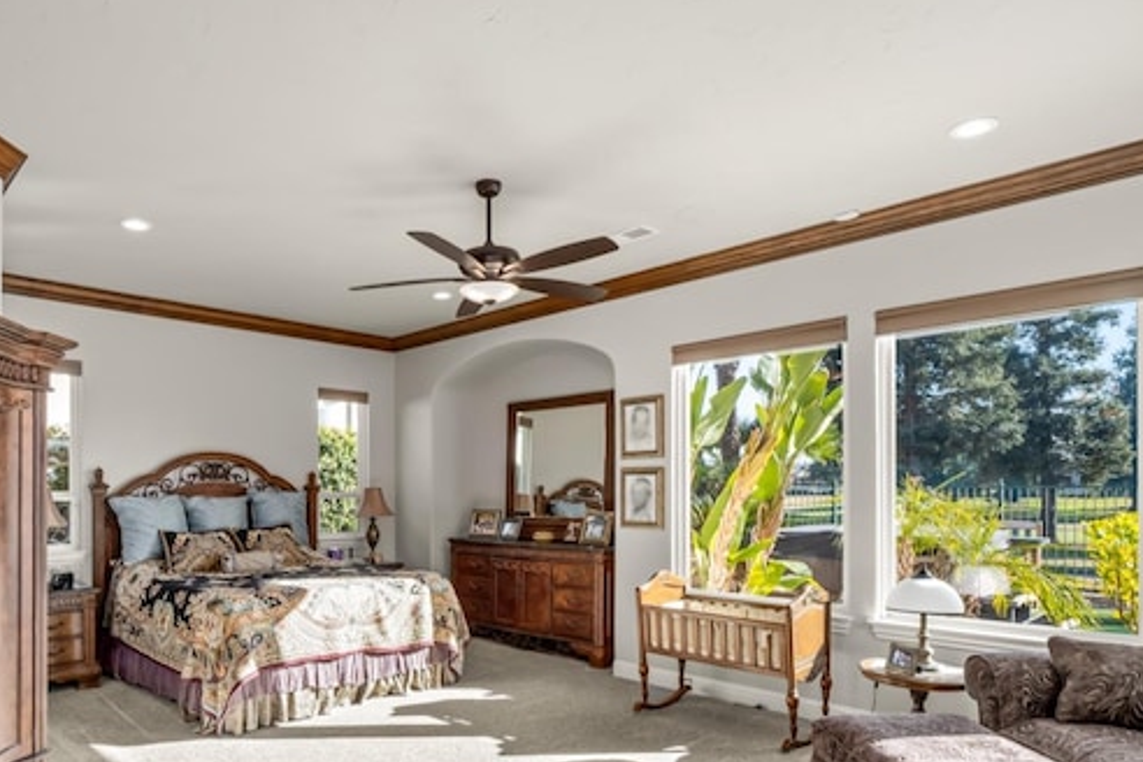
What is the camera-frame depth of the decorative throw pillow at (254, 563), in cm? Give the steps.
Edge pixels: (222, 563), (279, 560)
Real size across the line of sight ≈ 40.8 cm
Apparent size = sqrt((279 - 222)^2 + (563 - 560)^2) = 57 px
Focal length ≈ 810 px
Depth = focal length * real size / apparent size = 810 * 40.8 / 57 = 579.8 cm
